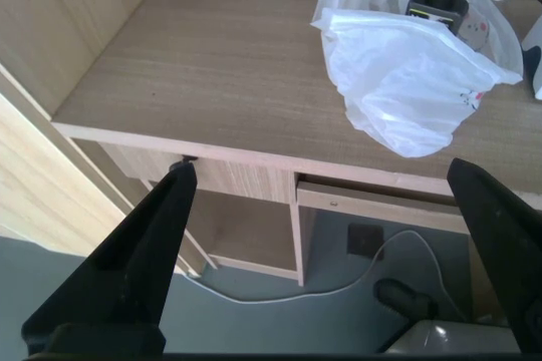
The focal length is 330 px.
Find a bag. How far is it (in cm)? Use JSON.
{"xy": [412, 75], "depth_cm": 30.7}
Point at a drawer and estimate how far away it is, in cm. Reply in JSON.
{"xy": [262, 184], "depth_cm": 45.0}
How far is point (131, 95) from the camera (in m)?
0.417
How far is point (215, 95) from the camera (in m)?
0.410
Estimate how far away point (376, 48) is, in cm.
31.2
